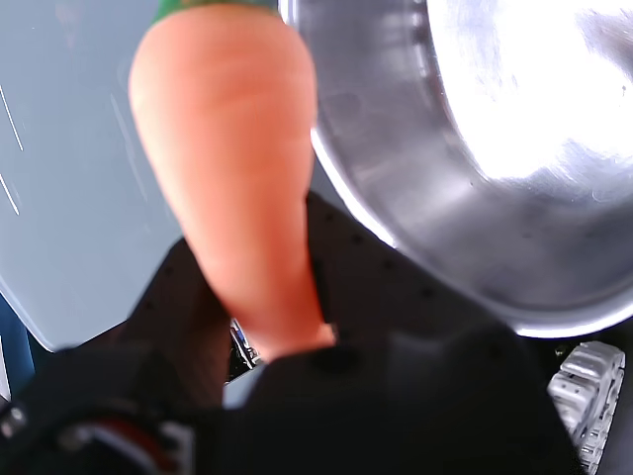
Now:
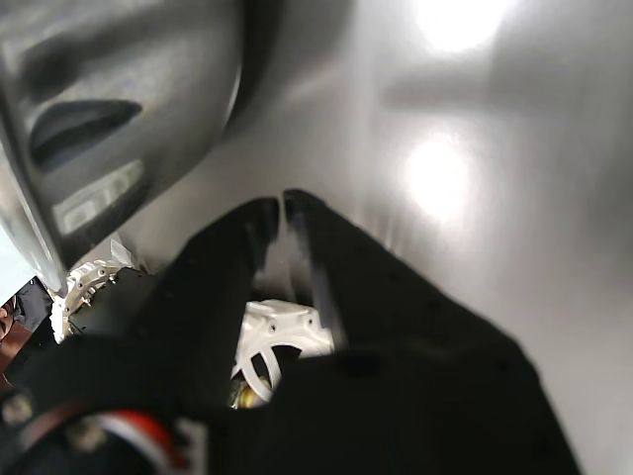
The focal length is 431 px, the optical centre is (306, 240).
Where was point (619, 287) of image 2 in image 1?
out of view
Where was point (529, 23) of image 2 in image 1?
out of view
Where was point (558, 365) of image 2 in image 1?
out of view
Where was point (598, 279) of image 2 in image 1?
out of view
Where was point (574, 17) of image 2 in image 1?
out of view
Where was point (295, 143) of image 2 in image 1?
out of view
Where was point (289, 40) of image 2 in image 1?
out of view
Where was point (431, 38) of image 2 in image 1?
out of view
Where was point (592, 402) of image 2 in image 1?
out of view
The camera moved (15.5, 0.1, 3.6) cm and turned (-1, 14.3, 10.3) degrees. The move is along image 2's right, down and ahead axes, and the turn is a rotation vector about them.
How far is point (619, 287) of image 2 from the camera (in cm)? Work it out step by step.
In image 1: out of view, so can't triangulate
Depth by eye: about 10.9 cm
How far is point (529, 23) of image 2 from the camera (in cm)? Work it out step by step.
In image 1: out of view, so can't triangulate
Depth by eye: about 8.4 cm
